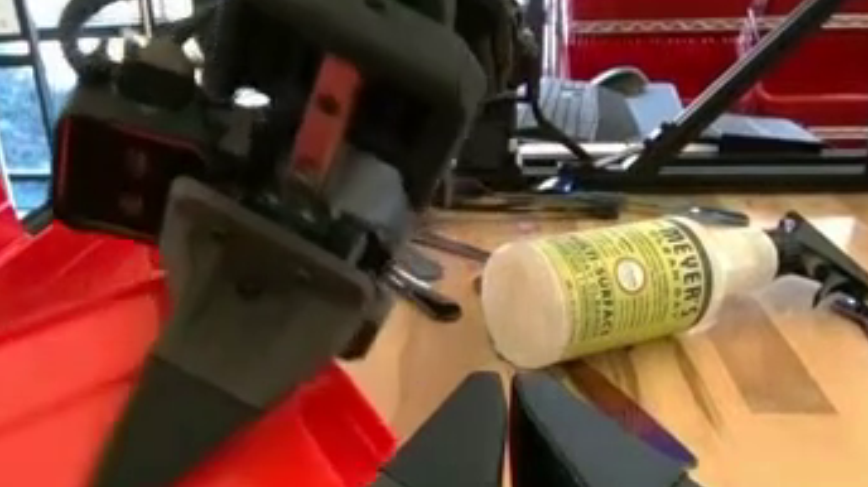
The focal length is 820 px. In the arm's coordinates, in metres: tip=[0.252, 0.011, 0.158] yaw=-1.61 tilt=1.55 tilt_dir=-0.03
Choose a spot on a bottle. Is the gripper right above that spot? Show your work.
Bottle: pixel (599, 291)
Going straight down, the gripper lands: below the image
Gap right in the image ≈ 0.078 m
Gap up in the image ≈ 0.313 m
Image right, in the arm's axes = (cos(yaw), sin(yaw)) = (cos(-1.61), sin(-1.61)) = (-0.039, -0.999)
Image up, in the arm's axes = (-sin(yaw), cos(yaw)) = (0.999, -0.039)
Move = gap right × image right + gap up × image up = 0.078 × (-0.039, -0.999) + 0.313 × (0.999, -0.039) = (0.310, -0.090) m
New position = tip + move = (0.252, 0.011) + (0.310, -0.090) = (0.562, -0.079) m
Distance to move = √(0.310² + (-0.090)²) = 0.323 m
Lined up (within 0.02 m)? 0.323 ≥ 0.02, so no
